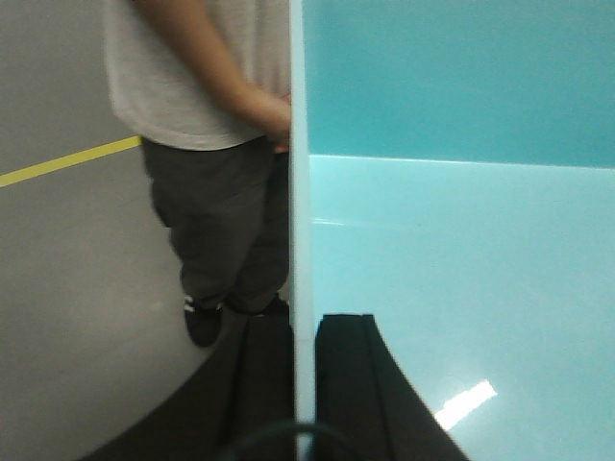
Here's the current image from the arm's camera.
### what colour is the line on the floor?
yellow

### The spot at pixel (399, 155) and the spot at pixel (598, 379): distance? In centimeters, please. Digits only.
13.6

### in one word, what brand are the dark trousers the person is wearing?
unknown

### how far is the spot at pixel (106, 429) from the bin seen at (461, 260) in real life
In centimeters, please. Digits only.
114.5

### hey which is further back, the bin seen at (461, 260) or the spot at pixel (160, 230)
spot at pixel (160, 230)

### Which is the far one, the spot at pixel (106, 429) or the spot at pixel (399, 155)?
spot at pixel (106, 429)

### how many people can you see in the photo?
there's one person, standing on the left.

